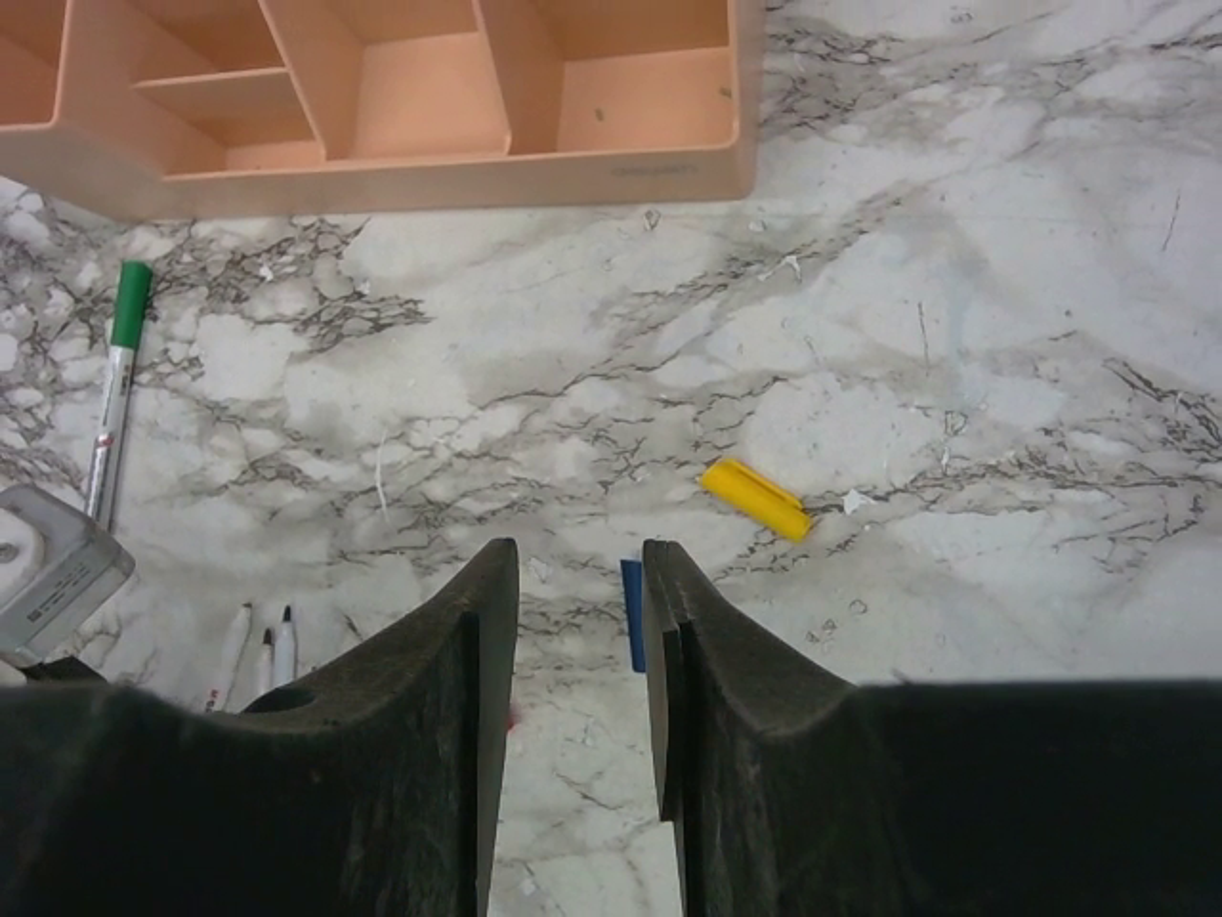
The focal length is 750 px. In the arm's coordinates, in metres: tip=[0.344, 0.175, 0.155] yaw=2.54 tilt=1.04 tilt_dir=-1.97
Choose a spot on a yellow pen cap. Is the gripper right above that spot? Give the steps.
Yellow pen cap: at (745, 488)
Spot straight below the gripper: (707, 556)
Error right in the image ~ 0.016 m
Error up in the image ~ 0.024 m
Image right, in the arm's axes = (cos(yaw), sin(yaw)) = (cos(2.54), sin(2.54)) = (-0.824, 0.566)
Image up, in the arm's axes = (-sin(yaw), cos(yaw)) = (-0.566, -0.824)
Move = error right * image right + error up * image up = 0.016 * (-0.824, 0.566) + 0.024 * (-0.566, -0.824) = (-0.027, -0.011) m
New position = tip + move = (0.344, 0.175) + (-0.027, -0.011) = (0.317, 0.164) m
Length of the move = sqrt((-0.027)**2 + (-0.011)**2) = 0.029 m
Lined up (within 0.02 m)? 0.029 >= 0.02, so no
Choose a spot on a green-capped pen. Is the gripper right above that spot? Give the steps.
Green-capped pen: at (138, 277)
Spot straight below the gripper: (707, 556)
Error right in the image ~ -0.271 m
Error up in the image ~ 0.134 m
Image right, in the arm's axes = (cos(yaw), sin(yaw)) = (cos(2.54), sin(2.54)) = (-0.824, 0.566)
Image up, in the arm's axes = (-sin(yaw), cos(yaw)) = (-0.566, -0.824)
Move = error right * image right + error up * image up = -0.271 * (-0.824, 0.566) + 0.134 * (-0.566, -0.824) = (0.147, -0.264) m
New position = tip + move = (0.344, 0.175) + (0.147, -0.264) = (0.491, -0.089) m
Length of the move = sqrt(0.147**2 + (-0.264)**2) = 0.302 m
Lined up (within 0.02 m)? 0.302 >= 0.02, so no
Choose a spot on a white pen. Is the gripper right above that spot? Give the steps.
White pen: at (287, 639)
Spot straight below the gripper: (707, 556)
Error right in the image ~ -0.185 m
Error up in the image ~ -0.035 m
Image right, in the arm's axes = (cos(yaw), sin(yaw)) = (cos(2.54), sin(2.54)) = (-0.824, 0.566)
Image up, in the arm's axes = (-sin(yaw), cos(yaw)) = (-0.566, -0.824)
Move = error right * image right + error up * image up = -0.185 * (-0.824, 0.566) + (-0.035) * (-0.566, -0.824) = (0.172, -0.076) m
New position = tip + move = (0.344, 0.175) + (0.172, -0.076) = (0.516, 0.099) m
Length of the move = sqrt(0.172**2 + (-0.076)**2) = 0.188 m
Lined up (within 0.02 m)? 0.188 >= 0.02, so no
